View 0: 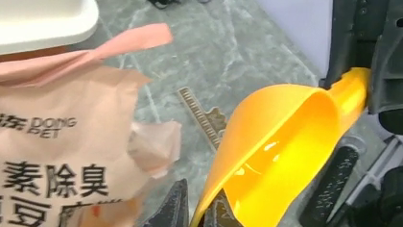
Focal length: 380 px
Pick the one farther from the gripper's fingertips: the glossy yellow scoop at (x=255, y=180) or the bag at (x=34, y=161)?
the bag

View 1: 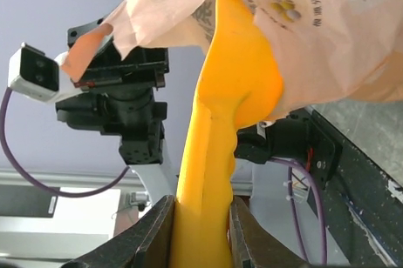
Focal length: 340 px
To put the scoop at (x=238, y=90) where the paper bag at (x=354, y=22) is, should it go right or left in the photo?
right

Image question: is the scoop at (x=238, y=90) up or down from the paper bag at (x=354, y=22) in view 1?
down

